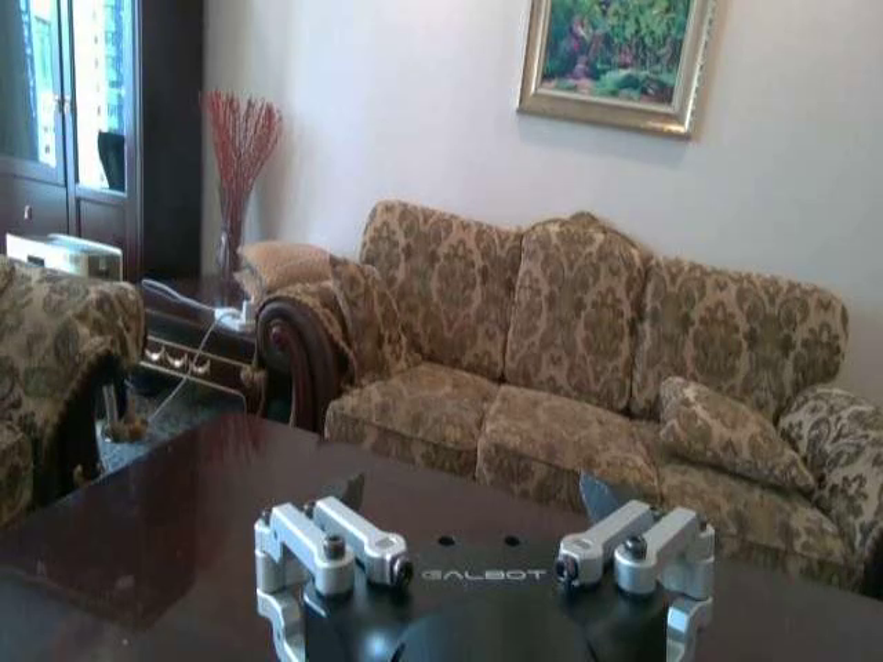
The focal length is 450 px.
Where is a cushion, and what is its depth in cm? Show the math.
Location: (581, 276)
Edge pixels: (514, 301), (636, 316)
Size in the image = sqrt((636 - 514)**2 + (316 - 301)**2) = 123 px
Actual size ~ 52.0 cm
Depth = focal length * actual size / size in the image = 450 * 52.0 / 123 = 190.2 cm
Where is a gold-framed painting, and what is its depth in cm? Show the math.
Location: (621, 62)
Edge pixels: (527, 42), (702, 69)
Size in the image = sqrt((702 - 527)**2 + (69 - 42)**2) = 177 px
Actual size ~ 78.7 cm
Depth = focal length * actual size / size in the image = 450 * 78.7 / 177 = 200.1 cm
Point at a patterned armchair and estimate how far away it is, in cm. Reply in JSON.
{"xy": [72, 331], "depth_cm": 115.4}
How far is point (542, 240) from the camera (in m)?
2.012
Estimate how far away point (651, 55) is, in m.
2.034
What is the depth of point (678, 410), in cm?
158.1
